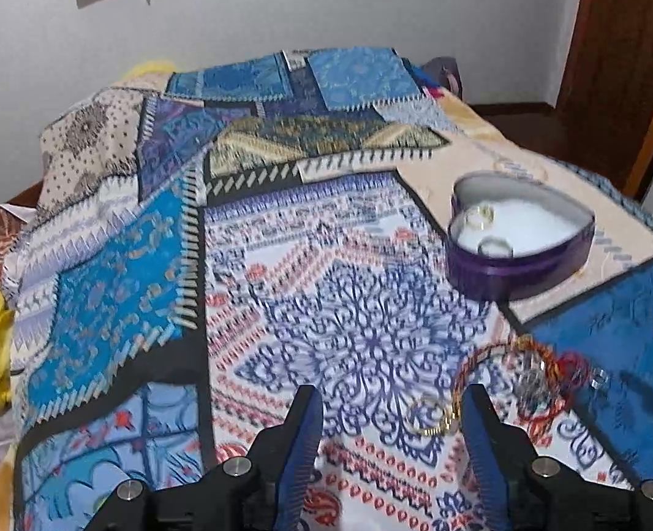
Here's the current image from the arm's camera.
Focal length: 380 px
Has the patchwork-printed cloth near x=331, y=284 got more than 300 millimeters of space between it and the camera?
no
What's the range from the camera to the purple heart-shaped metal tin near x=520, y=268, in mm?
Maybe 185 millimeters.
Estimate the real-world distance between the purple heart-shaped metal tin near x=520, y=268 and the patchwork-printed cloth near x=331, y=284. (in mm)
Best guess: 115 millimeters.
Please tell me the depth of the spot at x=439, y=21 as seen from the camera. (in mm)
Close to 1380 millimeters.
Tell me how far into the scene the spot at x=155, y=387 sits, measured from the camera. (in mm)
165 millimeters or so.
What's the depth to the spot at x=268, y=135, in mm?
The spot at x=268, y=135 sits about 360 millimeters away.
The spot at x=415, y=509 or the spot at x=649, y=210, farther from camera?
The spot at x=649, y=210 is further away.
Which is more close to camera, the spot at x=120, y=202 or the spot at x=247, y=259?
That's the spot at x=247, y=259.
